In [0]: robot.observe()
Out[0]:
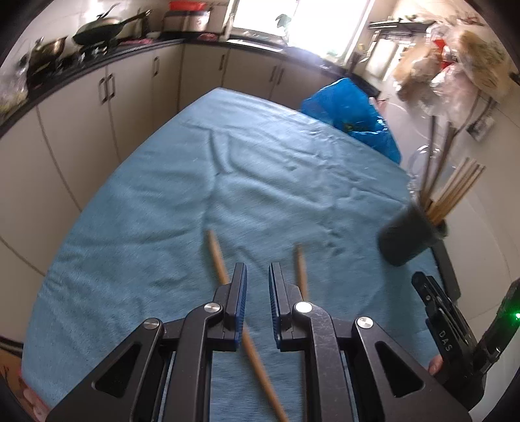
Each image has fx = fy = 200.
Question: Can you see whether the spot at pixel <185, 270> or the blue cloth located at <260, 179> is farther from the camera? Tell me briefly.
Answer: I think the blue cloth located at <260, 179>.

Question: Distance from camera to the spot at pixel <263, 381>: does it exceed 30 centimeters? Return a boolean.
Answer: false

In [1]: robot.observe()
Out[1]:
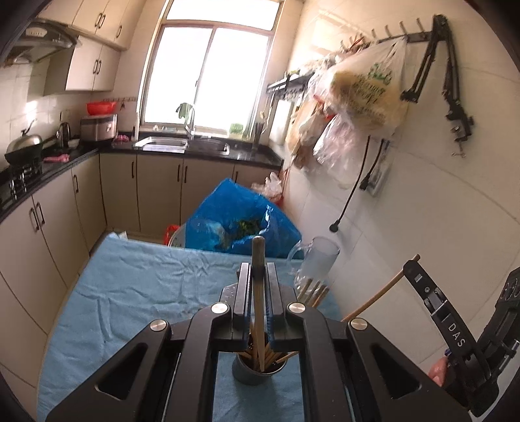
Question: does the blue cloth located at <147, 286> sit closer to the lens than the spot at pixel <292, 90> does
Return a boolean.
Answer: true

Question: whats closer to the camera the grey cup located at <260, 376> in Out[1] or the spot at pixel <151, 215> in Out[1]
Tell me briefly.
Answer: Should be the grey cup located at <260, 376> in Out[1].

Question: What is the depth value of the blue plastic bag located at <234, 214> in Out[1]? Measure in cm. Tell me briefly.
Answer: About 84.2 centimeters.

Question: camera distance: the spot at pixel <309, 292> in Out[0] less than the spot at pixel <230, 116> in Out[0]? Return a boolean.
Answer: true

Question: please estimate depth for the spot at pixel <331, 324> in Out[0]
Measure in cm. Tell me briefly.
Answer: The spot at pixel <331, 324> in Out[0] sits about 6.3 centimeters away.

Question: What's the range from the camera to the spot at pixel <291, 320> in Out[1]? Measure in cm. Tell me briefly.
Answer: Around 7.6 centimeters.

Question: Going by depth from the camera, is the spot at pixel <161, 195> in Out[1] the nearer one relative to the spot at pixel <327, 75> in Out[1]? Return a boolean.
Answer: false

